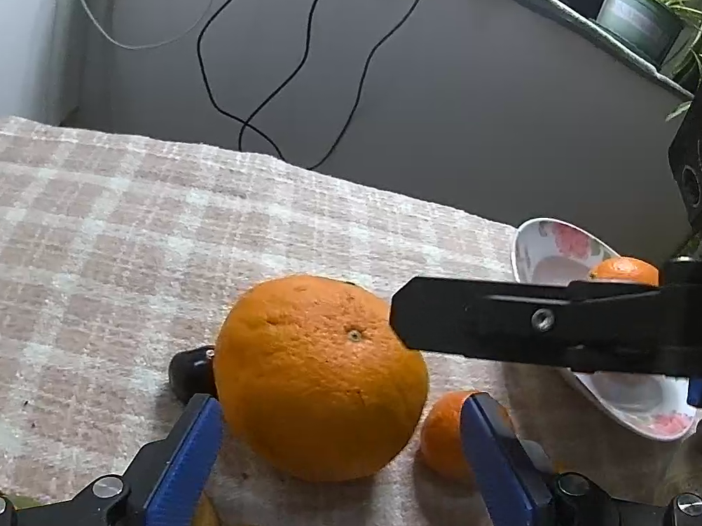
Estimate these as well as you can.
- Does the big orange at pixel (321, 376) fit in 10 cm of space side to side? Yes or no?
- Yes.
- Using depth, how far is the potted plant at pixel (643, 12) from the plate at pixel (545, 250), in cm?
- 54.9 cm.
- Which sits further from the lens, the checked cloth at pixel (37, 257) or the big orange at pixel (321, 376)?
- The checked cloth.
